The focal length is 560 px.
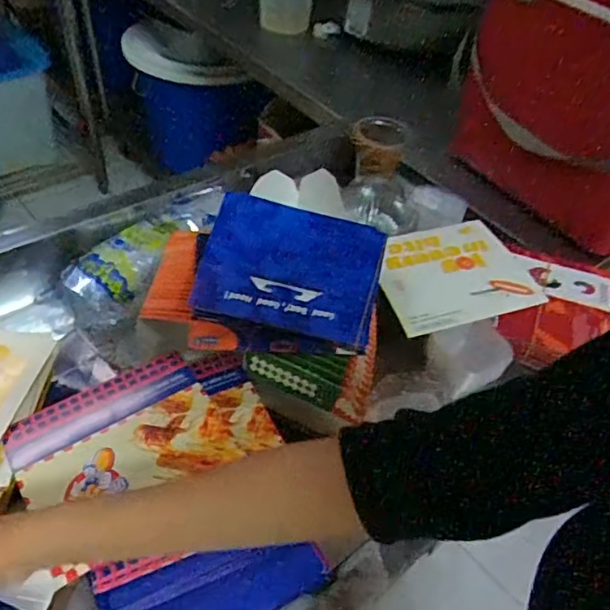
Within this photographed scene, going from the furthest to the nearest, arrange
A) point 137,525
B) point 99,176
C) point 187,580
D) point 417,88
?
point 99,176
point 417,88
point 187,580
point 137,525

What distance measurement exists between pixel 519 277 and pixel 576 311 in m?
0.081

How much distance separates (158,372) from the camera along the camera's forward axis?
562 mm

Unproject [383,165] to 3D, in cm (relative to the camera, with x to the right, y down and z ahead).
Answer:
(12.4, -22.0, 88.6)

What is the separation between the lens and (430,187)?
866 mm

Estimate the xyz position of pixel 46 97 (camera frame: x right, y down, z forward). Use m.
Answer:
(-0.924, -0.744, 2.010)

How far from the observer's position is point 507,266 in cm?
72.8

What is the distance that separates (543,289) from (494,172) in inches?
13.43

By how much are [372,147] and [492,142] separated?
24.0 cm

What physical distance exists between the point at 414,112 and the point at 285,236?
1.286 ft

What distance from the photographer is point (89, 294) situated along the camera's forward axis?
24.72 inches

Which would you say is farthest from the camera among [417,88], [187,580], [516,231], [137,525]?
[516,231]

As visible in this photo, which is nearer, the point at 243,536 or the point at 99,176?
the point at 243,536

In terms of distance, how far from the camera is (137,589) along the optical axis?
1.475 ft

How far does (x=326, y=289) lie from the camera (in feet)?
1.883

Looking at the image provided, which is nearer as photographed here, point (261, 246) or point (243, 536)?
point (243, 536)

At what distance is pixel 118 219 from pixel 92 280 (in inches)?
4.60

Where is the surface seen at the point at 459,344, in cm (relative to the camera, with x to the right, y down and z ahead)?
(18.5, 4.7, 67.4)

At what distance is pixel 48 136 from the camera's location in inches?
80.69

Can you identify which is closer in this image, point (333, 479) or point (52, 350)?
point (333, 479)

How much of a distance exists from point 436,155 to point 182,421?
0.666m

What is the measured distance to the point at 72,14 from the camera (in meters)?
1.703

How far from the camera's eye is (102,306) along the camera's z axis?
630 mm
